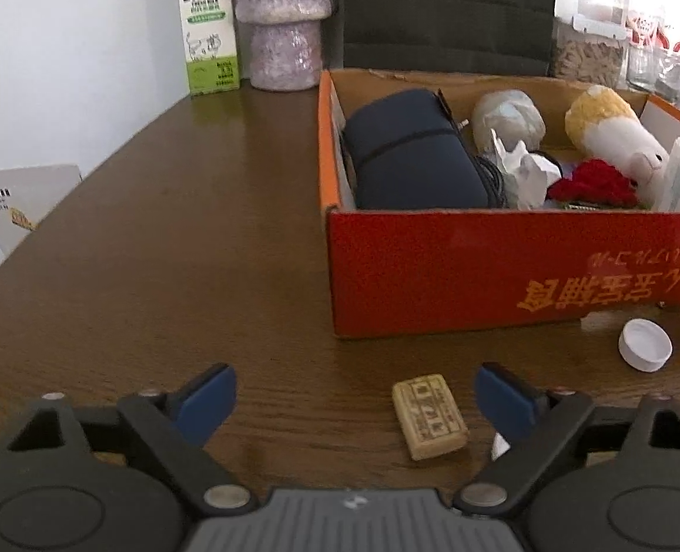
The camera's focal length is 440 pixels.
In this picture, how far from the camera is pixel 32,339? [m]
Answer: 0.211
What distance separates pixel 117,164 from the camera? [m]
Answer: 0.386
What's the depth to pixel 125,373? [m]
Answer: 0.195
From where this photo was taken, how far away is pixel 354,333? [m]
Answer: 0.203
